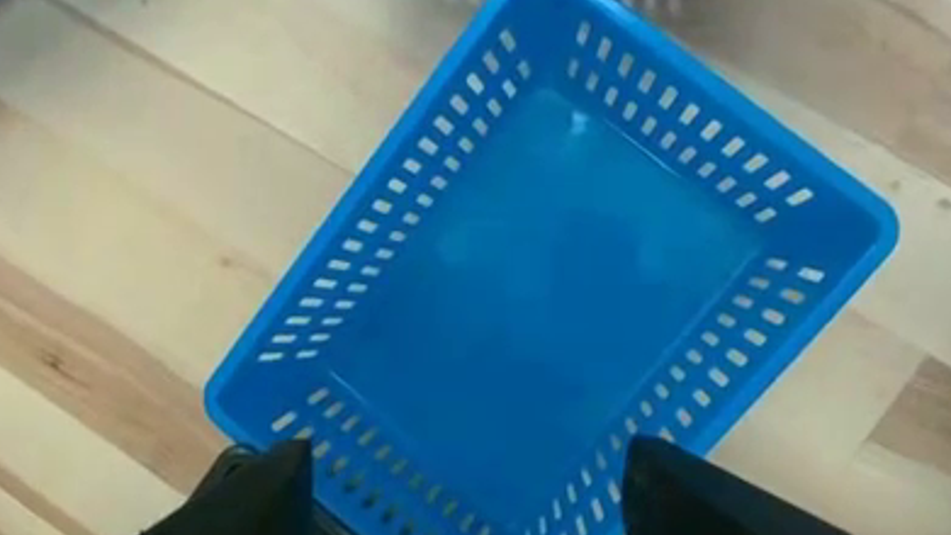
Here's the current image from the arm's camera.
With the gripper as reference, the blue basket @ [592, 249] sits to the right.
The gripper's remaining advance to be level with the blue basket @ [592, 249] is 15.2cm.
